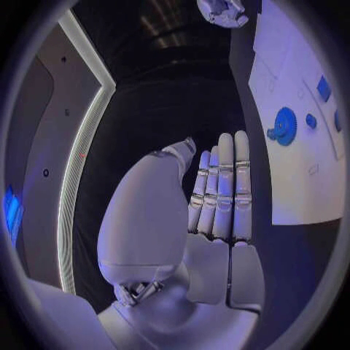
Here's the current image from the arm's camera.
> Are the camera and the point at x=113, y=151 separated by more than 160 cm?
No.
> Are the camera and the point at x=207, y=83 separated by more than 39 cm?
Yes.
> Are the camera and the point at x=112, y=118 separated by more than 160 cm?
No.
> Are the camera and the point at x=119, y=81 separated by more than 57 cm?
Yes.
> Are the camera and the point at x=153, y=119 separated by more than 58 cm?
Yes.
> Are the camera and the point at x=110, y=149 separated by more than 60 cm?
Yes.
